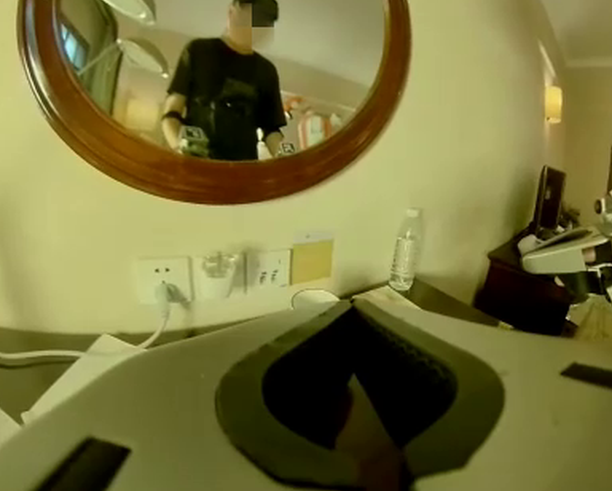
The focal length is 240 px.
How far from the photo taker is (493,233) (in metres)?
1.060

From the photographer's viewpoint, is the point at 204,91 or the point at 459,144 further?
the point at 459,144

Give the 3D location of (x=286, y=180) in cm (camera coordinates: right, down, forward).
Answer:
(-3.8, -11.4, 42.3)

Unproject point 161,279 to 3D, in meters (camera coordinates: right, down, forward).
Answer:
(-0.247, 0.068, 0.407)

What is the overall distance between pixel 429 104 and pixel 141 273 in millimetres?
794

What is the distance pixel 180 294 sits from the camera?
43.1 centimetres

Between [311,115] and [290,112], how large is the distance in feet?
0.143

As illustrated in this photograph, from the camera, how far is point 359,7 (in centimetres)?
35.3

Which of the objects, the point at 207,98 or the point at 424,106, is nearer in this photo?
the point at 207,98

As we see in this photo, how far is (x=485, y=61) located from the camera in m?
0.620

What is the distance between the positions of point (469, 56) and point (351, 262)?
86.0 centimetres

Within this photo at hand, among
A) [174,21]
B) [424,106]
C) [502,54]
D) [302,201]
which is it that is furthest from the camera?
[502,54]

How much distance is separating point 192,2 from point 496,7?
1376mm

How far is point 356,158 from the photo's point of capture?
19.80 inches

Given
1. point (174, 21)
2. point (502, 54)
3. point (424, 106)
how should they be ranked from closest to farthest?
point (174, 21)
point (424, 106)
point (502, 54)

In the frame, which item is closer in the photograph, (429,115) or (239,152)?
(239,152)

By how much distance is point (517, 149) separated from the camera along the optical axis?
98.0 centimetres

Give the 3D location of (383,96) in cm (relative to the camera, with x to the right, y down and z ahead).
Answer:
(16.9, -33.2, 44.9)

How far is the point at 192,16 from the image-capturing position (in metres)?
0.267

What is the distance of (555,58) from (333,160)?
3.235 metres

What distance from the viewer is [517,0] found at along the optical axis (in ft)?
2.039

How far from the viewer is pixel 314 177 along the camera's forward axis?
44.5 cm

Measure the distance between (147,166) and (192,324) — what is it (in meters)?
0.300
